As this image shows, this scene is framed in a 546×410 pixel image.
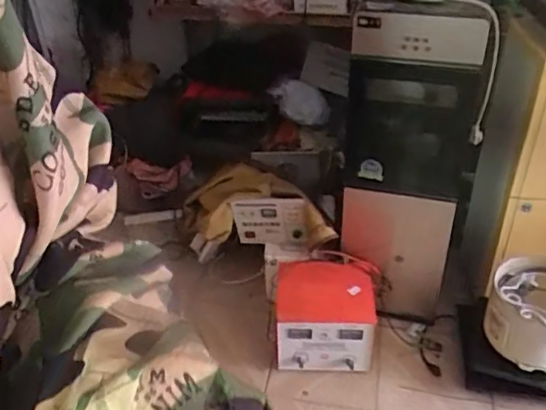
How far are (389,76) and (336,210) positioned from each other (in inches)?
22.72

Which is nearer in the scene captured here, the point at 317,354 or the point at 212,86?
the point at 317,354

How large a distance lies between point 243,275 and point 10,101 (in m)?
1.398

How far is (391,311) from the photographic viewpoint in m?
1.572

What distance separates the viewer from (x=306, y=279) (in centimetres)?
148.7

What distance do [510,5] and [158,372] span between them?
1075mm

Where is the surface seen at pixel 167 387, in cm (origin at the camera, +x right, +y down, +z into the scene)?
(-5.0, 8.7, 27.2)

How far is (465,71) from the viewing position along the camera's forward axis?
1.040 meters

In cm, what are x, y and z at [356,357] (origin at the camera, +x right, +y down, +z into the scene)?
(20.9, 38.4, 144.3)

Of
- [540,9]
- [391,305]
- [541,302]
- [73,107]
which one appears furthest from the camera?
[391,305]

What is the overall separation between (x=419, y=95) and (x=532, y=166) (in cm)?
30.1

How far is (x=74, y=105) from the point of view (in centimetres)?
35.3

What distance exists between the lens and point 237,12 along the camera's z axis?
1.493 meters

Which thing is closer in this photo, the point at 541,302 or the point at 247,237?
the point at 541,302

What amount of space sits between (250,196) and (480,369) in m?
0.705

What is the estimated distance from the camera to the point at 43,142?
0.274 meters

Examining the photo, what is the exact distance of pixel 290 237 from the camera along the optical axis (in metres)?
1.529

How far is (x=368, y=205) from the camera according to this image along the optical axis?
137.2 centimetres

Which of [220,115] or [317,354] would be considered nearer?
[317,354]

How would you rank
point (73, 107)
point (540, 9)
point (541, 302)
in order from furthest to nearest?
1. point (541, 302)
2. point (540, 9)
3. point (73, 107)

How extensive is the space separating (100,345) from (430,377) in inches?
50.31

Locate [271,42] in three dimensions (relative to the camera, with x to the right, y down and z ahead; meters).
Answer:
(-0.003, -0.430, 1.507)

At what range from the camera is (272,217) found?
1520 millimetres
